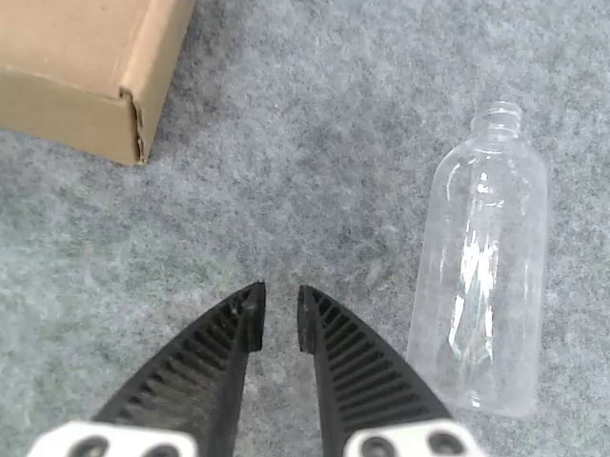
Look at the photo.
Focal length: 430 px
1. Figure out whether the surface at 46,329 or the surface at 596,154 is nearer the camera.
the surface at 46,329
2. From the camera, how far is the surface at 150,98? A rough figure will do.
5 inches
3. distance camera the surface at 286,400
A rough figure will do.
6 inches
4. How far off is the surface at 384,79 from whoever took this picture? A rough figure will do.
7 inches
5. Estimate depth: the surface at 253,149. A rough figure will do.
6 inches
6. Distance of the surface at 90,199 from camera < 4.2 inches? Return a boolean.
false
